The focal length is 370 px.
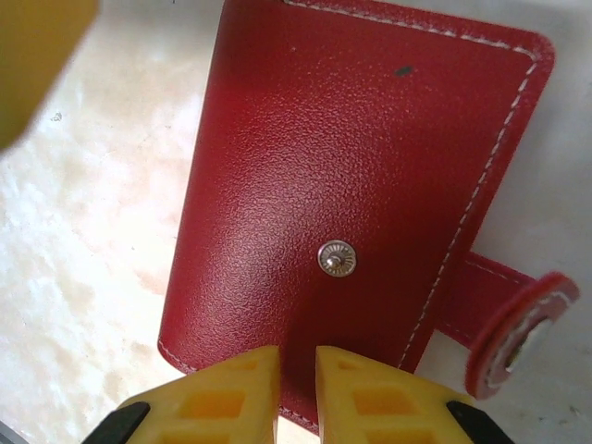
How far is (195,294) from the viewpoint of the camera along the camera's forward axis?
103mm

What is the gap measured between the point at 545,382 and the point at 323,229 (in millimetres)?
62

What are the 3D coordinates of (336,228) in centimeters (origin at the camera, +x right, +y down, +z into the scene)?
(0.9, 0.0, 8.3)

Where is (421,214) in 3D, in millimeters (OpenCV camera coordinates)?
(26, -2, 75)

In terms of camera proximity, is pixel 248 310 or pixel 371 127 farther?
pixel 248 310

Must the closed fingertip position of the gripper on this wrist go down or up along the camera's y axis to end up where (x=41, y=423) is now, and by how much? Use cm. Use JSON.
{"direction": "down", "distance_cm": 6.8}

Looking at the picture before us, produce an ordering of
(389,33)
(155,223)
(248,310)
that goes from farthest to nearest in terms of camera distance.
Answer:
(155,223)
(248,310)
(389,33)

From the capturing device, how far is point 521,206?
3.15 inches

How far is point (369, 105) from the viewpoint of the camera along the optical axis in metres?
0.075

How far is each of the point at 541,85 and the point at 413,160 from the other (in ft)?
0.082

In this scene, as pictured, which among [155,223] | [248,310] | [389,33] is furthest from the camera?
[155,223]

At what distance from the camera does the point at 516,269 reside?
3.23 inches

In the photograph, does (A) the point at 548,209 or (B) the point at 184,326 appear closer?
(A) the point at 548,209

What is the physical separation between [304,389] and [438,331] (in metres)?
0.038

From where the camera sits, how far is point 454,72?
6.8 cm

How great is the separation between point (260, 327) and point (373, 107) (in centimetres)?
6.1

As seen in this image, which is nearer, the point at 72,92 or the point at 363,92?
the point at 363,92

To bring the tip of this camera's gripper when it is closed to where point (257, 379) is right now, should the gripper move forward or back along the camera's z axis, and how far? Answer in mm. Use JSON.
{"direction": "back", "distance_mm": 21}

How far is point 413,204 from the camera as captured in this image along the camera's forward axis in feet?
0.248

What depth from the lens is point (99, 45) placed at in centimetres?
13.0

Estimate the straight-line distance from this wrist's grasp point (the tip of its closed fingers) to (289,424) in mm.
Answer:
37

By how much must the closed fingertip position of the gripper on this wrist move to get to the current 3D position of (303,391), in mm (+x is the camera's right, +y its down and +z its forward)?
(1, 8, 2)

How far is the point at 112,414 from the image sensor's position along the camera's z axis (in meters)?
0.061

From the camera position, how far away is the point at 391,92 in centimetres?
7.3

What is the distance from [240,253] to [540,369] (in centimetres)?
7.6

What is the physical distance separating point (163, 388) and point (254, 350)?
0.89 inches

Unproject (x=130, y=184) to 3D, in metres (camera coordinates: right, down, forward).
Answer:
(-0.061, -0.015, 0.133)
